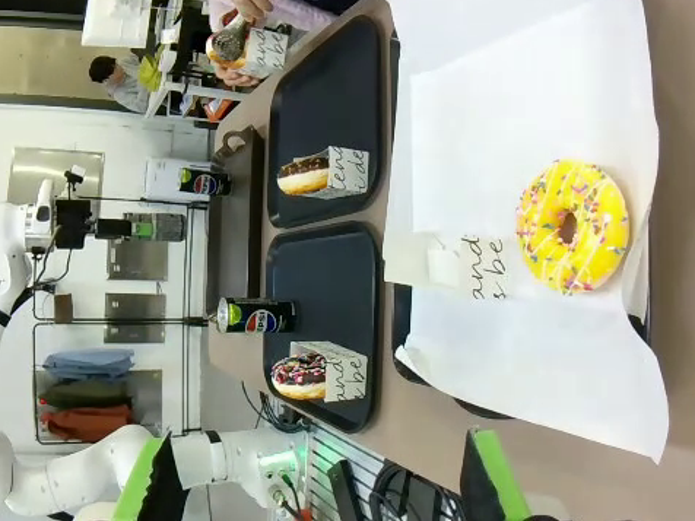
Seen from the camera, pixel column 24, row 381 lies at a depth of 3385 millimetres.
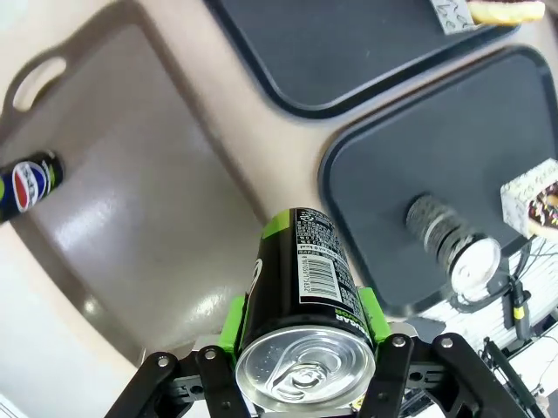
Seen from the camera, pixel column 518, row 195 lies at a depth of 298 millimetres.
